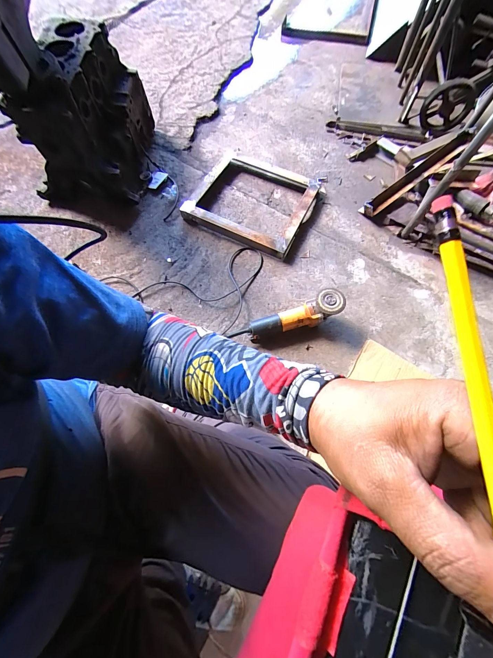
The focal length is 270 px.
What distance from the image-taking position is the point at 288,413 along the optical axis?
0.566 feet

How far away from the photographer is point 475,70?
1.167 m

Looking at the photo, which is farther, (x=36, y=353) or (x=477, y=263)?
(x=477, y=263)

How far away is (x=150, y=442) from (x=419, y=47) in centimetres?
163.0

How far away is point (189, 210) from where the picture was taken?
958 millimetres

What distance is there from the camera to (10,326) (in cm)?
17.2

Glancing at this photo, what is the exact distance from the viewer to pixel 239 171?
1.093m

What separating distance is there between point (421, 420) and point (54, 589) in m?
0.346

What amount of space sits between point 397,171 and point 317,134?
383 millimetres

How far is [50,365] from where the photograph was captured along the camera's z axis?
0.681 ft

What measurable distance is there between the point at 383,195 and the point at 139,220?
89.9 centimetres

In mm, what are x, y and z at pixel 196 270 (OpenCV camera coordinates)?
(-167, -197, 905)

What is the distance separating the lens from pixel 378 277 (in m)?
0.896

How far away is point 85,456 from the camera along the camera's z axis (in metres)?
0.305

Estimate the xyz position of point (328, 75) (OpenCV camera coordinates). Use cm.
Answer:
(40.6, -126.1, 131.3)

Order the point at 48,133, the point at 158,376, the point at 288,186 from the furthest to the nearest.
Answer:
the point at 288,186
the point at 48,133
the point at 158,376

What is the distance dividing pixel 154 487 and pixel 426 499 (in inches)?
10.85

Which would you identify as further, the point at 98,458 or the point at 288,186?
the point at 288,186

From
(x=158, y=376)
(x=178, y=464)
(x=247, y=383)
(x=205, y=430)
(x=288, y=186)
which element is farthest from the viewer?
(x=288, y=186)

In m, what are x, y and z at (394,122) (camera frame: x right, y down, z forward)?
(0.653, -0.913, 1.165)

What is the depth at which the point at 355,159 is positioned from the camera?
1091 mm

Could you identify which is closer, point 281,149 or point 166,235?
point 166,235

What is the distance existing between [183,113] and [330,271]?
1.068 m
